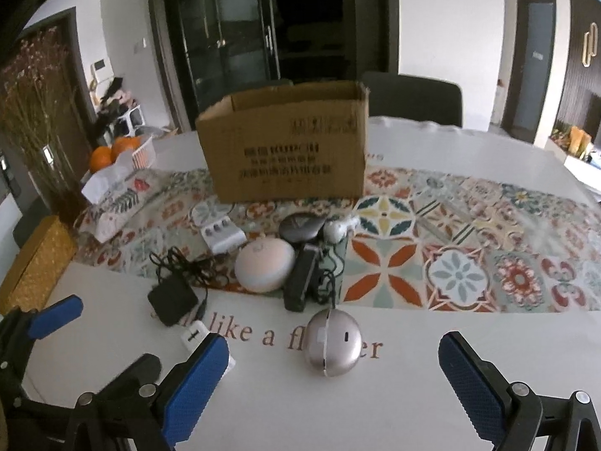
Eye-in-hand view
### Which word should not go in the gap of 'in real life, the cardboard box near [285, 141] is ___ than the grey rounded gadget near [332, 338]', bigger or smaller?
Smaller

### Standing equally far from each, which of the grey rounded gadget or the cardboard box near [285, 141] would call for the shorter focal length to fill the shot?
The cardboard box

